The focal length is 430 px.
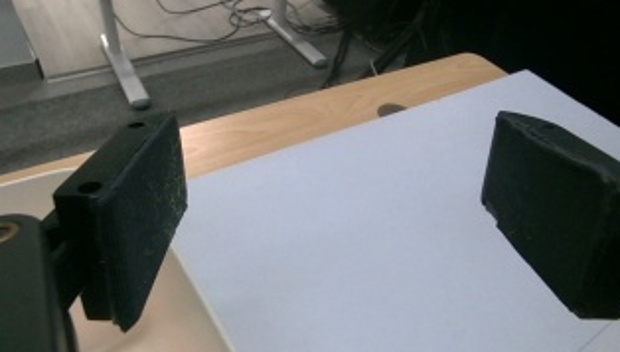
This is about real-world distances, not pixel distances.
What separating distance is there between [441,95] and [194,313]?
0.525 m

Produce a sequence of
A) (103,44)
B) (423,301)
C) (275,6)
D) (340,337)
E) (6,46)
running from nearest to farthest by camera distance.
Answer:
(340,337) → (423,301) → (6,46) → (103,44) → (275,6)

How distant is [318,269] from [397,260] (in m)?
0.071

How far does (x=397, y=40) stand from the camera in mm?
1652

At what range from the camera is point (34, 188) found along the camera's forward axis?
202 mm

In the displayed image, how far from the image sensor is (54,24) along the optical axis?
1889mm

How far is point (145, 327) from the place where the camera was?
0.283 meters

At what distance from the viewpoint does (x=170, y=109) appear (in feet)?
5.143

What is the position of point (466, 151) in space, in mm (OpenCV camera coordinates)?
(180, -28, 492)

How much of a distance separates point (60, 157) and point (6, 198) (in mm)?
1295

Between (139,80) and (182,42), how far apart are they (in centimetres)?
40.8

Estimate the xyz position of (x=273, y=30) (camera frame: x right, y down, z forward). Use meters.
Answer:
(-0.179, -0.712, 2.101)

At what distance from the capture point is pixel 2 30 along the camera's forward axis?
4.683ft

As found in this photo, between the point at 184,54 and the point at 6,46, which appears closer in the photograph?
the point at 6,46

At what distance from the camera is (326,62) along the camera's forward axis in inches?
75.46

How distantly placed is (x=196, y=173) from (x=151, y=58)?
5.052 ft

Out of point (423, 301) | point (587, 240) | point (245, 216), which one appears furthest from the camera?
point (245, 216)

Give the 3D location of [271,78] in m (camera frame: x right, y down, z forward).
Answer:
(-0.163, -0.414, 1.816)

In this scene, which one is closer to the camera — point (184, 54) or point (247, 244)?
point (247, 244)

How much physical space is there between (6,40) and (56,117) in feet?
1.028

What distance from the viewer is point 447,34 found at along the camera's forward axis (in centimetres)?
164.2

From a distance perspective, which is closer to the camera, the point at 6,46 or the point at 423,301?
the point at 423,301

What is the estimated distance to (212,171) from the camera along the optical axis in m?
0.449
